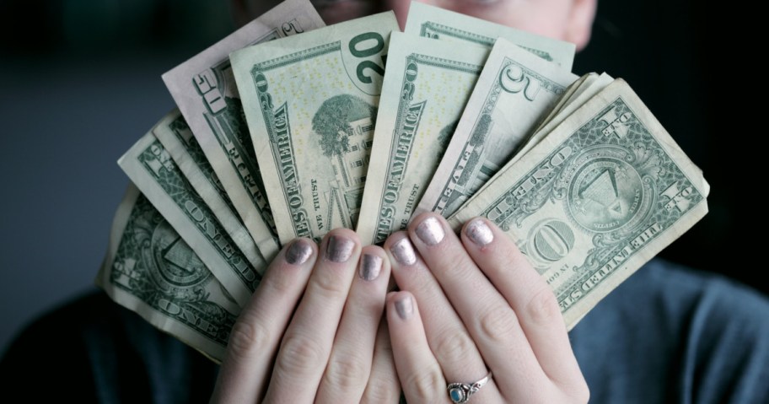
<question>Report the depth value at the twenty dollar bill near (315, 120).</question>
<answer>Estimated at 41.3cm.</answer>
<question>Edge to edge, how wide is the twenty dollar bill near (315, 120)?</question>
<answer>It measures about 5.3cm.</answer>
<question>What gripper opening do I need for the dollar bill near (594, 198)?</question>
<answer>The dollar bill near (594, 198): about 6.5cm.</answer>
